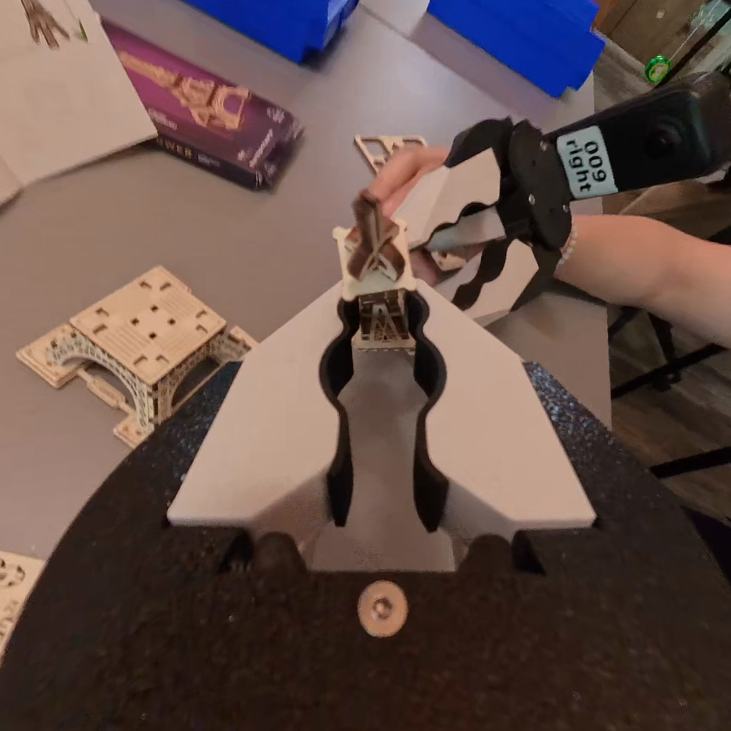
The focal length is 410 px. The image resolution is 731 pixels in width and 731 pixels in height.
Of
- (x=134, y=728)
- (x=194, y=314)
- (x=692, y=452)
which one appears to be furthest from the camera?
(x=692, y=452)

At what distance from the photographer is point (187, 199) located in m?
0.282

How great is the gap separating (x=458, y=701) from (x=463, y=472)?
32mm

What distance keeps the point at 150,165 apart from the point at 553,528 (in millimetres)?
328

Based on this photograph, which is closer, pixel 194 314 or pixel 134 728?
pixel 134 728

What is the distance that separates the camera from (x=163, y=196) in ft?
0.906

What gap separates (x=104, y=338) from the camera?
0.191 metres

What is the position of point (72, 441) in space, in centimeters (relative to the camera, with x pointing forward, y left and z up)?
(20.3, 13.5, -3.3)

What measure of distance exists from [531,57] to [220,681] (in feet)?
2.674

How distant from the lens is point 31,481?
0.192 metres

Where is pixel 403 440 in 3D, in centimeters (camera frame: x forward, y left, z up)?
(26.5, -2.5, -4.6)

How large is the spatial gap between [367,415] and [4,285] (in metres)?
0.206

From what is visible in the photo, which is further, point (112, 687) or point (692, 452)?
point (692, 452)

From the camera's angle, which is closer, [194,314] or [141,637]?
[141,637]

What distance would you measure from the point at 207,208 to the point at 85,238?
0.076 m

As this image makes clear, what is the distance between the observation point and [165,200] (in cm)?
27.6

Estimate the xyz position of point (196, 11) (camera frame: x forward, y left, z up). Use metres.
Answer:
(0.377, 0.164, 0.347)

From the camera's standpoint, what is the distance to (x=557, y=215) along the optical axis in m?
0.232

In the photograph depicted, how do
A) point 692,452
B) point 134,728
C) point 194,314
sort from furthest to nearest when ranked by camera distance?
point 692,452, point 194,314, point 134,728

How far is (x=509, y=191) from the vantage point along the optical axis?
0.216 meters

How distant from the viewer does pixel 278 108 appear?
0.333m

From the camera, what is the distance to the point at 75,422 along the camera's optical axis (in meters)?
0.207

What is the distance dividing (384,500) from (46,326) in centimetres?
20.2
